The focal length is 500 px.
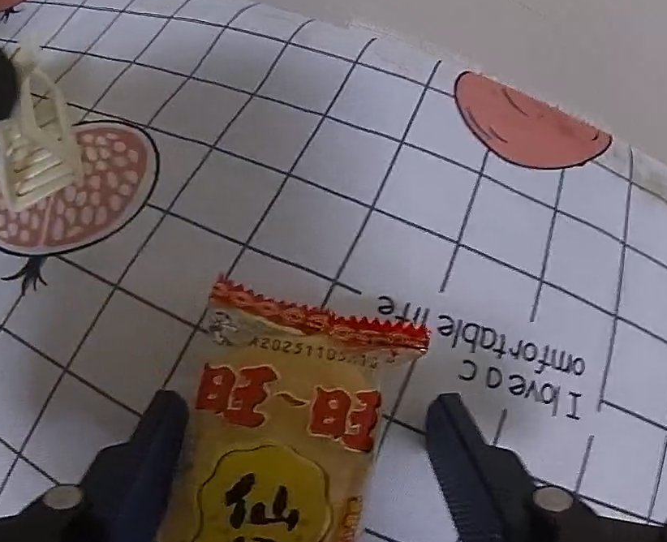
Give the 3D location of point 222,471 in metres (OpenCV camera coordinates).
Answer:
(-0.023, 0.043, 0.099)

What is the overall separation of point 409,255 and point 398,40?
10.5 cm

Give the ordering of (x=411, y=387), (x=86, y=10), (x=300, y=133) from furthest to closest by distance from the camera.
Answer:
1. (x=86, y=10)
2. (x=300, y=133)
3. (x=411, y=387)

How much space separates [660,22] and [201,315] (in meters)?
0.201

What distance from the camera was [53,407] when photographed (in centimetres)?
12.2

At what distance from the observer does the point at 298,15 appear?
0.202m

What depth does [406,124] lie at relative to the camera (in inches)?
6.84

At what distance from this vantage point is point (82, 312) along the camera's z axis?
13.6cm

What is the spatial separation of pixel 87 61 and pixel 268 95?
0.290 ft

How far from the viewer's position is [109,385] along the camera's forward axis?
4.97 inches

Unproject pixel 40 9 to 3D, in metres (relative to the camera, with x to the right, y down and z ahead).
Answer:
(-0.156, -0.142, 0.208)

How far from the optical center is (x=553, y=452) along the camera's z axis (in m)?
0.124

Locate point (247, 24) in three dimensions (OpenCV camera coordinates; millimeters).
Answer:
(-36, -108, 197)

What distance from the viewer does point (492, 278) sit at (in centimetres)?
14.8

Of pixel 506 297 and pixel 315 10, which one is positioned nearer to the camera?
pixel 506 297

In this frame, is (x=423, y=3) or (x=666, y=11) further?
(x=423, y=3)

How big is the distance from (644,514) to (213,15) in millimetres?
254

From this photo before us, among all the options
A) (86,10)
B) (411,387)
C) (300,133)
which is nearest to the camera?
(411,387)

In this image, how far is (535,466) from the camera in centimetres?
12.2

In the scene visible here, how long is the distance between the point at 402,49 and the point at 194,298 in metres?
0.133

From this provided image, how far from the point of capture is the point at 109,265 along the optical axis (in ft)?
0.470

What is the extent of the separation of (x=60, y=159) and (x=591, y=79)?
0.213 m
